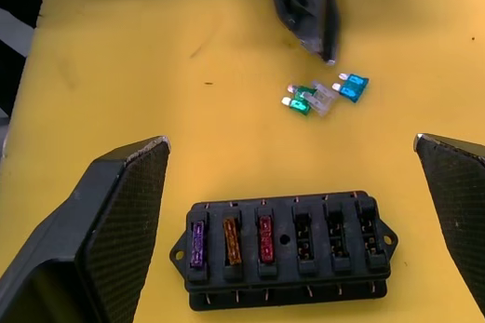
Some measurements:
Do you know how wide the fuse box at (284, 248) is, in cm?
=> 4.9 centimetres
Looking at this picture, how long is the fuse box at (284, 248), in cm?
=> 11.2 centimetres
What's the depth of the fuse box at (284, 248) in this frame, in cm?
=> 16.2 centimetres
